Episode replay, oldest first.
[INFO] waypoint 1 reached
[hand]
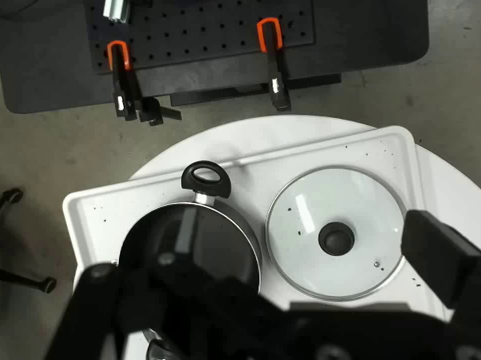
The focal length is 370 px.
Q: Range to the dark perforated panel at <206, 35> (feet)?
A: 1.6 ft.
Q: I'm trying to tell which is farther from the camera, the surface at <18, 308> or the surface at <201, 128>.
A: The surface at <18, 308>.
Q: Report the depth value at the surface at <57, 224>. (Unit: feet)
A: 5.5 ft.
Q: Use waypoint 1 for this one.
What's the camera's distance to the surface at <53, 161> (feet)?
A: 5.3 ft.
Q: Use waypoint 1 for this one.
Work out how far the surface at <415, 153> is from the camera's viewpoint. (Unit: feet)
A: 2.0 ft.
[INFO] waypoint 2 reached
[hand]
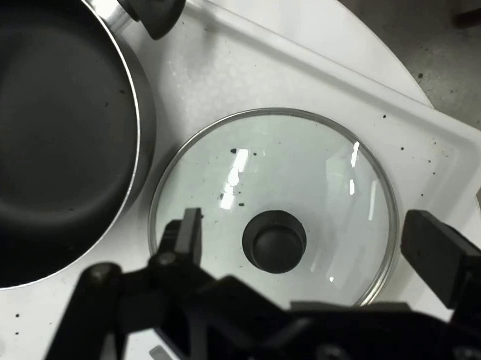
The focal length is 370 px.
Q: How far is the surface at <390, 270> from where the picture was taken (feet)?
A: 1.2 ft.
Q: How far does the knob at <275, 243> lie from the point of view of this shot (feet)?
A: 1.0 ft.
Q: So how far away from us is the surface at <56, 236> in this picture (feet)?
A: 1.2 ft.
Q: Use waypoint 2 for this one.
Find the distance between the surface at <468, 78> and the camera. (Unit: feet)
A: 3.6 ft.
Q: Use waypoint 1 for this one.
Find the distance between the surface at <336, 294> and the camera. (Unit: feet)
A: 2.3 ft.
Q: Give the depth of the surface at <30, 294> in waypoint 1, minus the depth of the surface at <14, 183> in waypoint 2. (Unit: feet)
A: 4.5 ft.
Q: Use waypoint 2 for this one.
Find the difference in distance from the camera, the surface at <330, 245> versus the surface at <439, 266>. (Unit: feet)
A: 0.8 ft.
